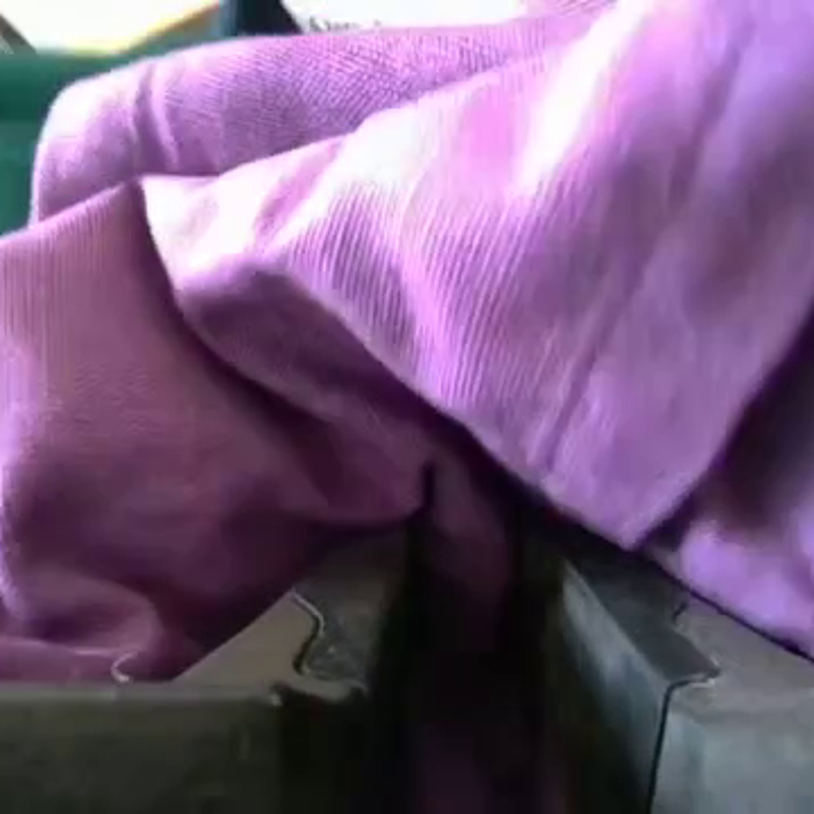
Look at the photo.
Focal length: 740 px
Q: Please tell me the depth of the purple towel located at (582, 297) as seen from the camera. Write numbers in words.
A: Seven centimetres
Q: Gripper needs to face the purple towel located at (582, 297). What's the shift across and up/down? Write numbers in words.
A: Right one centimetre, up four centimetres
